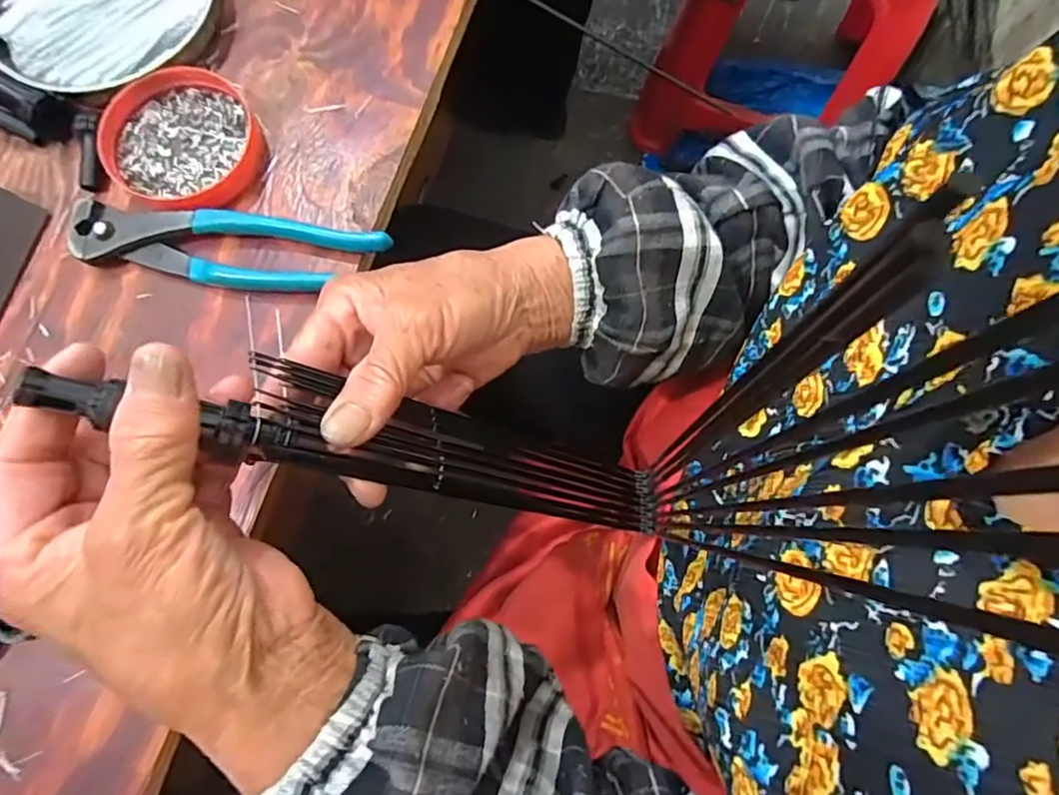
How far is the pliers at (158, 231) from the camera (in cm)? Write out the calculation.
Opposite edges: (74, 204), (388, 249)
Actual span across the line of sight ~ 16.9 cm
Apparent span = sqrt((388 - 74)**2 + (249 - 204)**2) = 317 px
Focal length ~ 590 px
Depth = focal length * actual span / apparent span = 590 * 16.9 / 317 = 31.5 cm
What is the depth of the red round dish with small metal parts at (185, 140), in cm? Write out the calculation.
Opposite edges: (96, 139), (266, 140)
Actual span across the line of sight ~ 9.3 cm
Apparent span = sqrt((266 - 96)**2 + (140 - 139)**2) = 170 px
Depth = focal length * actual span / apparent span = 590 * 9.3 / 170 = 32.3 cm
